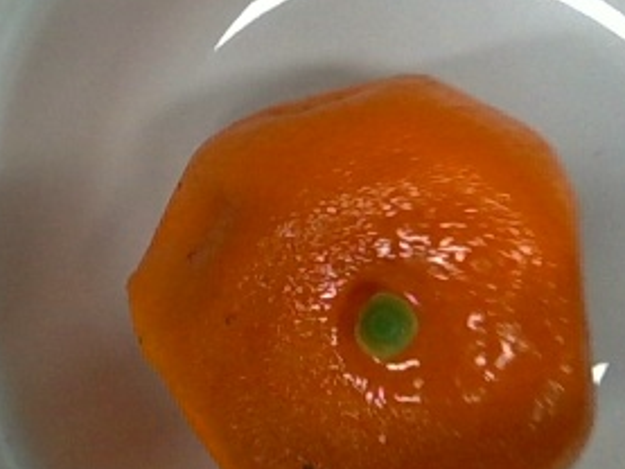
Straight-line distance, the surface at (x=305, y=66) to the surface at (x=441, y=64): 2.7 cm.
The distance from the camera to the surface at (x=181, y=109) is 17.4 cm.
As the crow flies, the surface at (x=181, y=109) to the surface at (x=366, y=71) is 3.8 cm.
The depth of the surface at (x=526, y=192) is 12.6 cm.
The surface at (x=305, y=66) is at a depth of 17.8 cm.
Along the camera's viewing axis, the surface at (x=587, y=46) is 18.0 cm out.
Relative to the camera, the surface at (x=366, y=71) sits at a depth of 18.0 cm.
